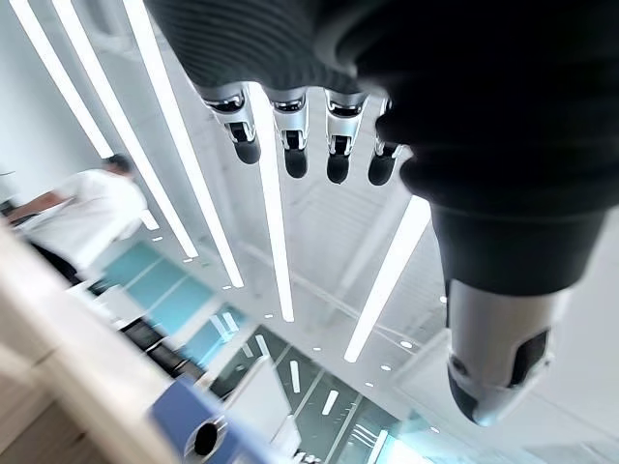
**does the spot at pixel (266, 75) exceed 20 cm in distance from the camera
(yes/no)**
no

